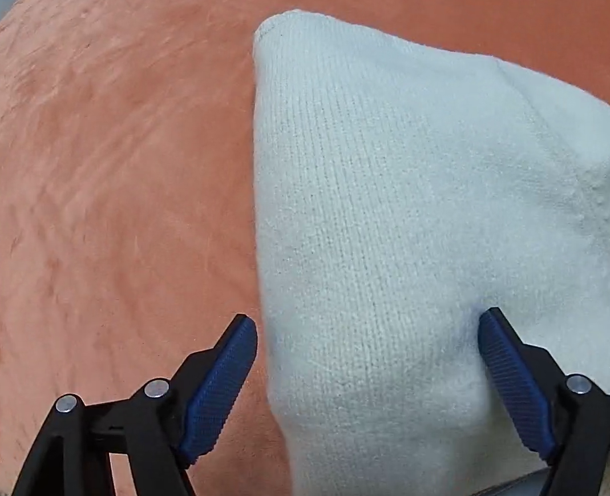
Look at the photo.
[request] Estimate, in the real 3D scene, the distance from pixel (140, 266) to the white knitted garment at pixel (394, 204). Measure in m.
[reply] approx 0.153 m
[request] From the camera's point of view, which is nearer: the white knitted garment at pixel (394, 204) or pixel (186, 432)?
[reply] Should be pixel (186, 432).
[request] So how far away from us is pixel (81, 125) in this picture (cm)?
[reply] 24.6 cm.
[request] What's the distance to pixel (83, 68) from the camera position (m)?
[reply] It's roughly 0.281 m from the lens.
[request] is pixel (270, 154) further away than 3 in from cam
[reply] Yes
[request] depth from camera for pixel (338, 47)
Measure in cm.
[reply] About 16.9 cm.
